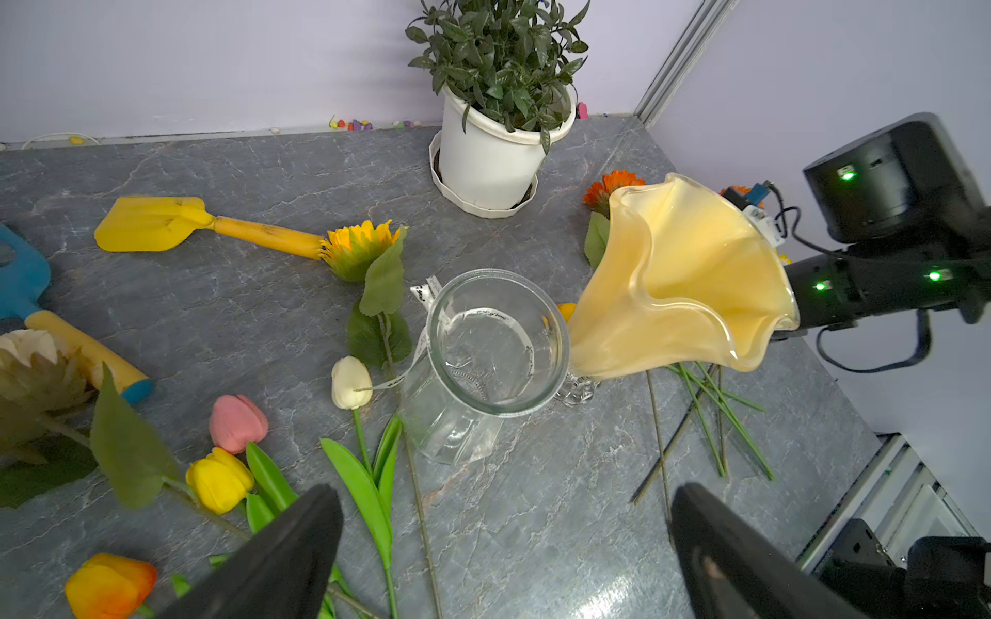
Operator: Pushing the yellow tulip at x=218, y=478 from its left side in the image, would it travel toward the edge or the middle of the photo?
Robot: The middle.
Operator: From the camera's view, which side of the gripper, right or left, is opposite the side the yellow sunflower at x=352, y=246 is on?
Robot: Right.
